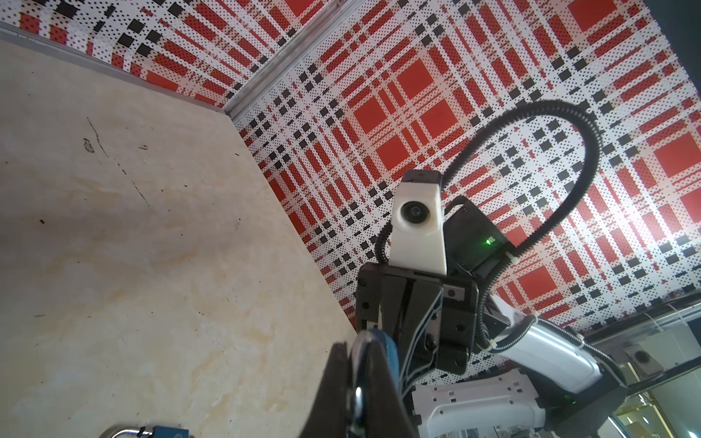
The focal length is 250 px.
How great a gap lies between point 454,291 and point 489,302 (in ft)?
0.499

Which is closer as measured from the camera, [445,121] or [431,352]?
[431,352]

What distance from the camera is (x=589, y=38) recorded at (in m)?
0.550

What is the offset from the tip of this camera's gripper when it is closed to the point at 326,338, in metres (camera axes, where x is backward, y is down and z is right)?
(-0.472, 0.212, -0.067)

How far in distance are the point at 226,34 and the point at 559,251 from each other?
0.933 meters

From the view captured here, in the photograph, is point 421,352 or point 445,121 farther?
point 445,121

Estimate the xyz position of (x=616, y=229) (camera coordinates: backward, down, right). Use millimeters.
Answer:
(-591, 28, 626)

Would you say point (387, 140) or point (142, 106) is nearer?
point (142, 106)

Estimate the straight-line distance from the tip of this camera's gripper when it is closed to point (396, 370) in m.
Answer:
0.044

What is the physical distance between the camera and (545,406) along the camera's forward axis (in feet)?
1.226

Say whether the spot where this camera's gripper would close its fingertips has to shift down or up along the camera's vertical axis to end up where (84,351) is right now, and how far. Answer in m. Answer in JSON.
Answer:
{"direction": "down", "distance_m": 0.071}

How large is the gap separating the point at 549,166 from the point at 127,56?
3.088 ft

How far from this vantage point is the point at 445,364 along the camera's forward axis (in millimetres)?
197

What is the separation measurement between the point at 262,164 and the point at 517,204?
0.729 m

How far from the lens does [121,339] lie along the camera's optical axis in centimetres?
26.6

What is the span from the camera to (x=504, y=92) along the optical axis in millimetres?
600

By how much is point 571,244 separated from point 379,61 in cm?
65.6

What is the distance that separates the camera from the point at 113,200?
329 mm

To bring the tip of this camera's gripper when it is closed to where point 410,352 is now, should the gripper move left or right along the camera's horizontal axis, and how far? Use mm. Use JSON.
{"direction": "right", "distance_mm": 34}

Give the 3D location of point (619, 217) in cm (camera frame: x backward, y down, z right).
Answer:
(-58.6, 0.1, 62.9)

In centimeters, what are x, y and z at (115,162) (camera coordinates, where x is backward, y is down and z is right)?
(-35.7, -7.4, -34.9)

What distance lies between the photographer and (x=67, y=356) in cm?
22.9

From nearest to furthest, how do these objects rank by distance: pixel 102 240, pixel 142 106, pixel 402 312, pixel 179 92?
pixel 402 312, pixel 102 240, pixel 142 106, pixel 179 92

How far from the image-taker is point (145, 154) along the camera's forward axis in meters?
0.406

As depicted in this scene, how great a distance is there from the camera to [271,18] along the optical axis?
577 millimetres

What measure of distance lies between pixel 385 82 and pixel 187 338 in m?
0.659

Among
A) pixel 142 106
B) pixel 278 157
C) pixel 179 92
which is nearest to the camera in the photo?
pixel 142 106
